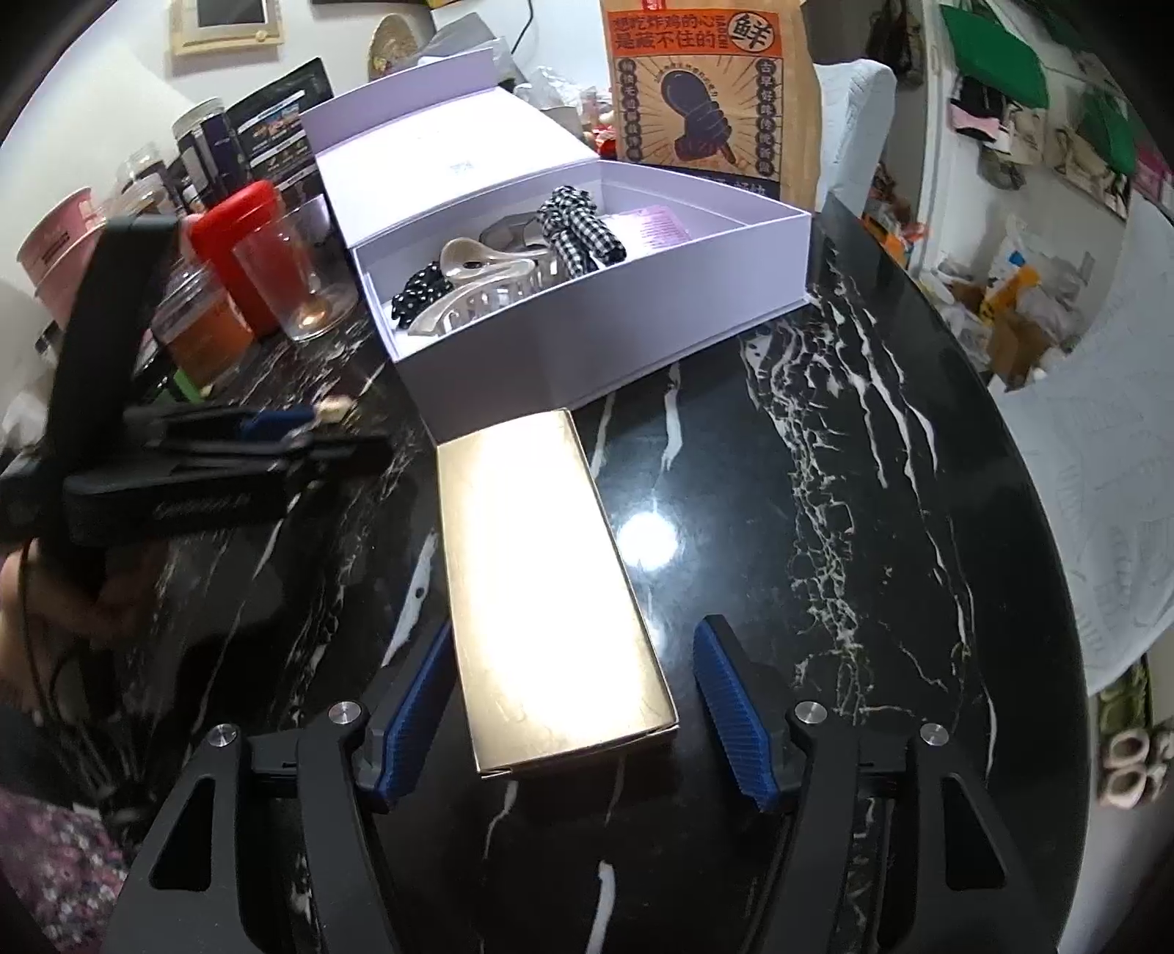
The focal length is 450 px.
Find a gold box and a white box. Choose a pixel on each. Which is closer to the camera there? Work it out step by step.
Gold box: pixel (560, 671), depth ≈ 9.3 cm
White box: pixel (425, 153), depth ≈ 30.2 cm
Compare the depths: 9.3 < 30.2
Answer: gold box
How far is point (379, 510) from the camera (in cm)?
18.2
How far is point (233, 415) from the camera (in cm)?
16.8
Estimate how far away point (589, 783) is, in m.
0.108
